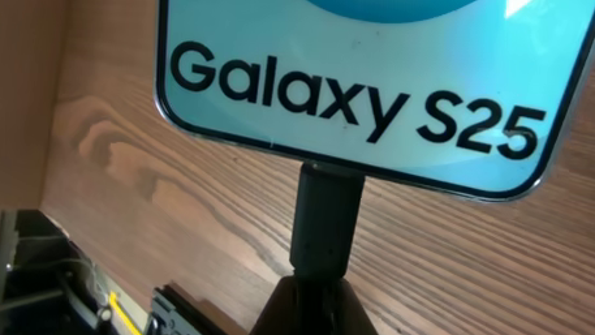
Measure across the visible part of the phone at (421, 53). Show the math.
Physical size ≈ 6.6 cm
Edge pixels: (156, 53), (593, 53)
Apparent size = 593 - 156 = 437 px
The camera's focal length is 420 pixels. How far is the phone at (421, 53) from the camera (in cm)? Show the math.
Depth = focal length * physical size / apparent size = 420 * 6.6 / 437 = 6.3 cm
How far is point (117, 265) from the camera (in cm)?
62.5
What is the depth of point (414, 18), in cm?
6.0
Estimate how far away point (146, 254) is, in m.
0.57
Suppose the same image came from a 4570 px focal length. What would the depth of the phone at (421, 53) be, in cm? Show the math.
Depth = focal length * physical size / apparent size = 4570 * 6.6 / 437 = 69.0 cm
